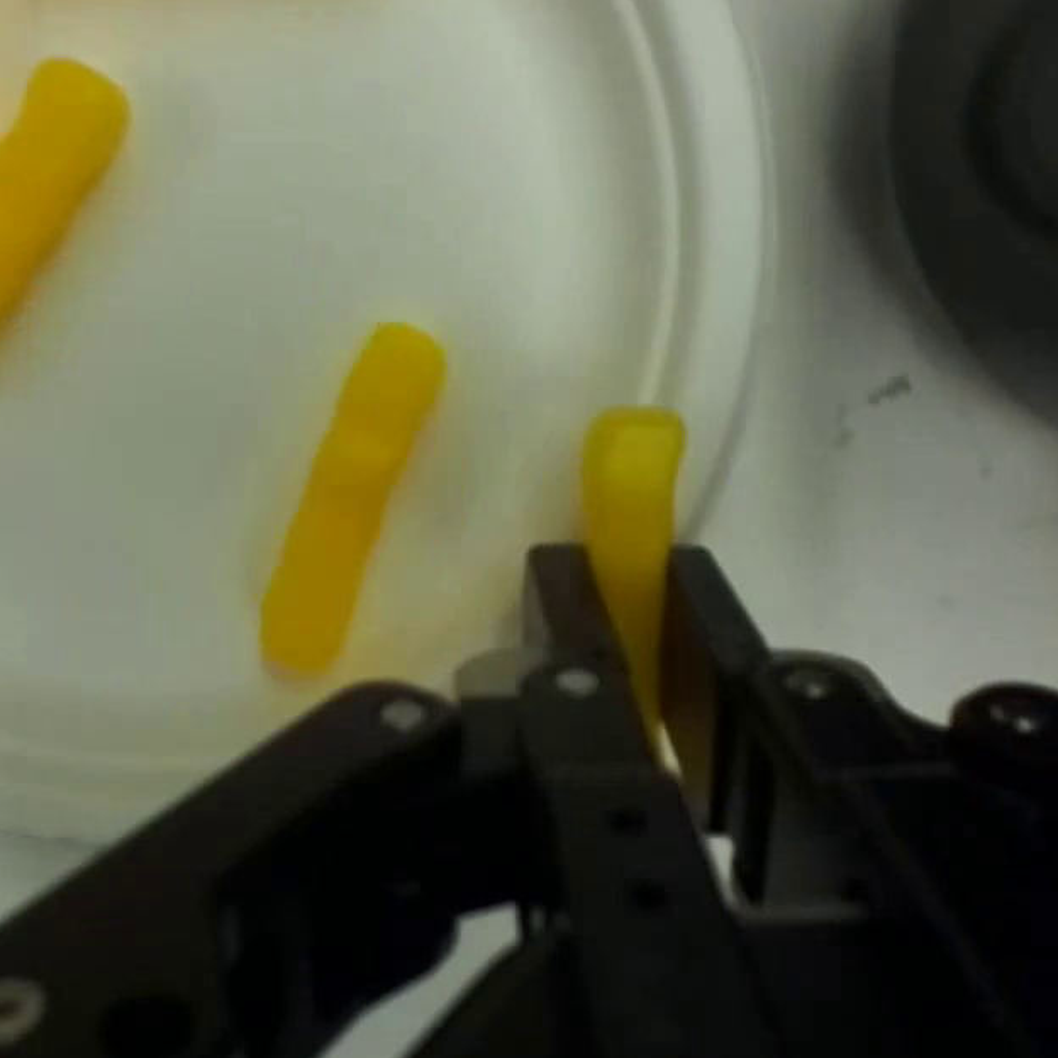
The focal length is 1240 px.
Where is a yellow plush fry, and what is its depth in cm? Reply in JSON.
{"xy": [399, 372], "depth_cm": 17.8}
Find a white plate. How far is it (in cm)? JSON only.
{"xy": [443, 146], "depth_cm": 17.5}
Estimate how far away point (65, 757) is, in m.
0.187
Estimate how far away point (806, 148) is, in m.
0.178
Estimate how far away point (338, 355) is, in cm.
18.1
